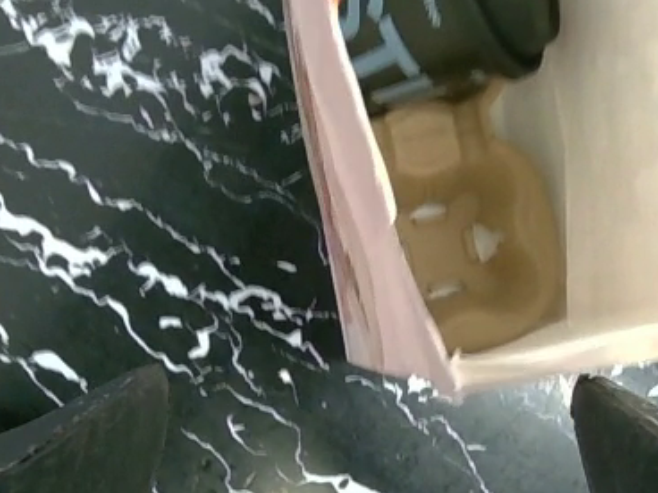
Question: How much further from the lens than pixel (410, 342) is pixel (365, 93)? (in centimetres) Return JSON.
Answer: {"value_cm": 20.0}

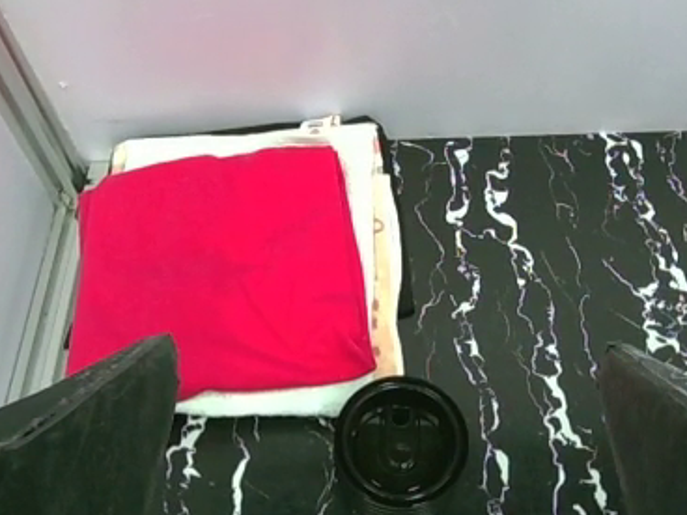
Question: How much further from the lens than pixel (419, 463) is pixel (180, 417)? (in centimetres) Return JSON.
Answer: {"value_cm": 9.2}

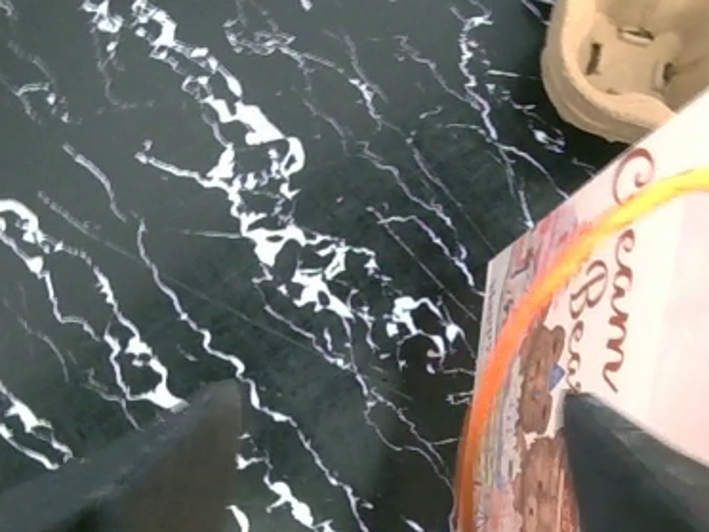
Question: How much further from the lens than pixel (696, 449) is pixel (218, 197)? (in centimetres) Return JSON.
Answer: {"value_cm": 26.1}

